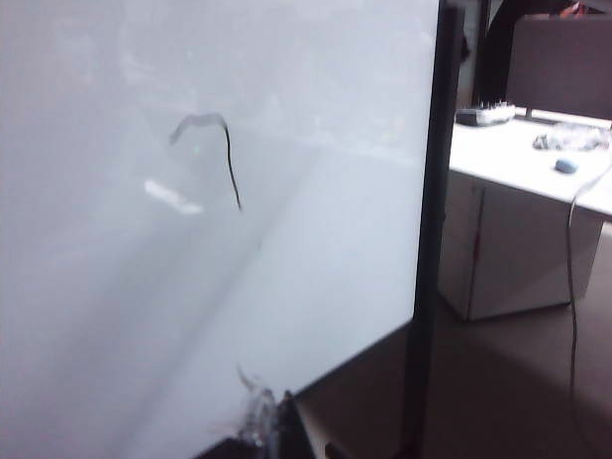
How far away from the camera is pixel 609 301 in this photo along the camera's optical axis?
188.9 centimetres

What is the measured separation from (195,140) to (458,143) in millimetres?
1265

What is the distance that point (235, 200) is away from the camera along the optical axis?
1.466ft

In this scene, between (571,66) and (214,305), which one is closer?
(214,305)

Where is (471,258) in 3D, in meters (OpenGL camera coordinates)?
(0.624, -0.110, -1.679)

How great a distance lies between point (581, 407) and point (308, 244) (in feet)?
4.46

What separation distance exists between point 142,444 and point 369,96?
17.77 inches

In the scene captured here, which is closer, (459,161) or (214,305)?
(214,305)

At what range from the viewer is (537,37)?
164.7cm

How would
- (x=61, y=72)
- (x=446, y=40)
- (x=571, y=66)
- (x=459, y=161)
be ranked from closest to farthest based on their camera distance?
(x=61, y=72) < (x=446, y=40) < (x=459, y=161) < (x=571, y=66)

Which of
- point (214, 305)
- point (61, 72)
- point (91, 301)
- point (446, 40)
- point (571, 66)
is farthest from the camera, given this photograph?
point (571, 66)

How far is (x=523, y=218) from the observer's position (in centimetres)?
161.1

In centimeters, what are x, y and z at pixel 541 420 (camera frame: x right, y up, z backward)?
(73.0, -59.5, -138.3)

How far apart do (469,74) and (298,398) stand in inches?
64.49

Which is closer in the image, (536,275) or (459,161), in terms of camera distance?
(459,161)

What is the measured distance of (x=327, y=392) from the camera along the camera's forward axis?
154.5 centimetres

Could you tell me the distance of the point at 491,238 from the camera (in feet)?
5.37

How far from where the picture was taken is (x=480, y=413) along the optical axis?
1426mm

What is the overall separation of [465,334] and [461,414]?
407 millimetres

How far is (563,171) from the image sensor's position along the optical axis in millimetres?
1165

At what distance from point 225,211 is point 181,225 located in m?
0.05

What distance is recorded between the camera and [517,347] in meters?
1.68

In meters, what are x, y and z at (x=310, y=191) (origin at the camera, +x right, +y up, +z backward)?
(0.005, 0.043, -0.508)
